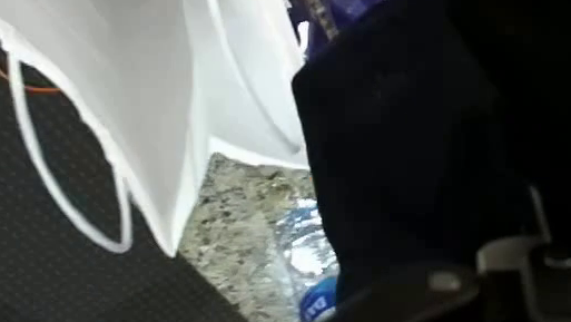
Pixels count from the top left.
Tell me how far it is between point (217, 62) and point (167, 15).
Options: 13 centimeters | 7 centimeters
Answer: 13 centimeters
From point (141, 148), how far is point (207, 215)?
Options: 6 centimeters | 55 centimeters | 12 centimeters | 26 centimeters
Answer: 26 centimeters
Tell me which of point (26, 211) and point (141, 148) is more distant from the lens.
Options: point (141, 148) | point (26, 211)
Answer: point (26, 211)
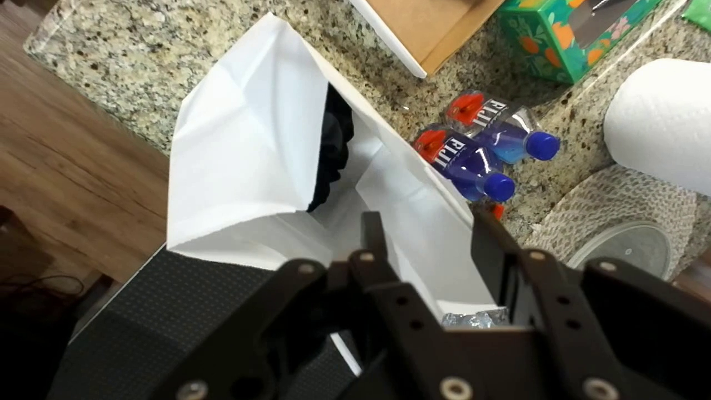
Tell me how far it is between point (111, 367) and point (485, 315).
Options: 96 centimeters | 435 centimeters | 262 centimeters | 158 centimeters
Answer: 158 centimeters
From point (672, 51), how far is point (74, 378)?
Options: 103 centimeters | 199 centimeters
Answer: 199 centimeters
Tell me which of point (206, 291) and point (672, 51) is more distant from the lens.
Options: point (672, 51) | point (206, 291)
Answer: point (206, 291)
